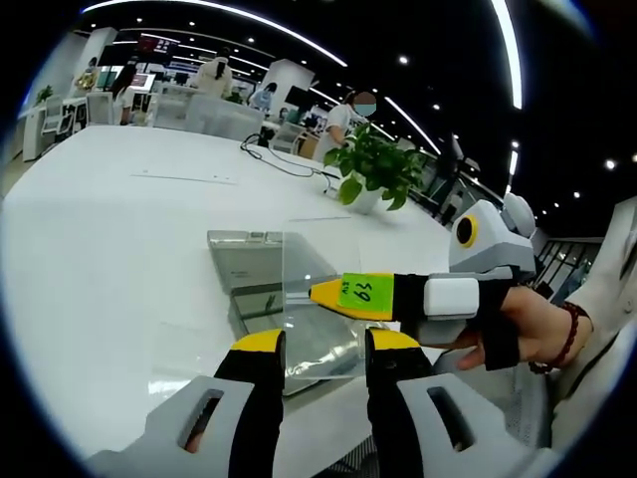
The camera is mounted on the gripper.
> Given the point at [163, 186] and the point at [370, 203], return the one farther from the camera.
point at [370, 203]
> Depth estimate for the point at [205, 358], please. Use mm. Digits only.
154
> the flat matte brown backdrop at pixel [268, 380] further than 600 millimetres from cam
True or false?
No flat matte brown backdrop in view.
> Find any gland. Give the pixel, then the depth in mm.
Gland not visible.
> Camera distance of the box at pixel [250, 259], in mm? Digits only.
265
